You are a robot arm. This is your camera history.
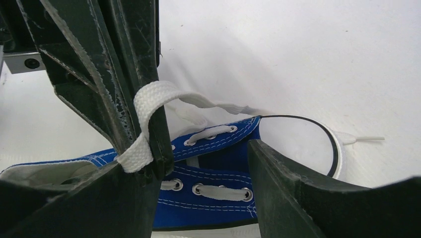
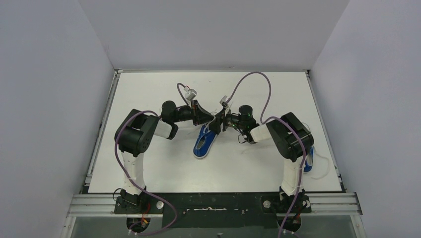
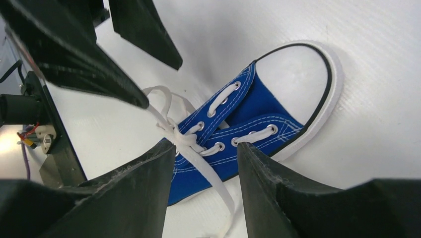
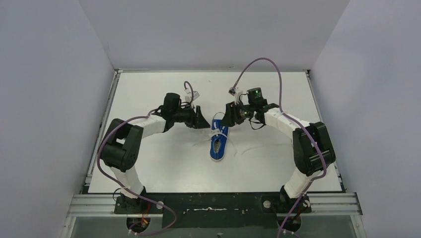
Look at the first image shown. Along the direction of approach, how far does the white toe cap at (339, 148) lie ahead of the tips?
1.2 cm
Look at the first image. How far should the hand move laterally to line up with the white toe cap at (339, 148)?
right by 11.1 cm
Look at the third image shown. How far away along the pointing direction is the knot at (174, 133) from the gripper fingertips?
3.5 cm
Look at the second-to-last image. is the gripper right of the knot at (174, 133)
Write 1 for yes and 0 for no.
1
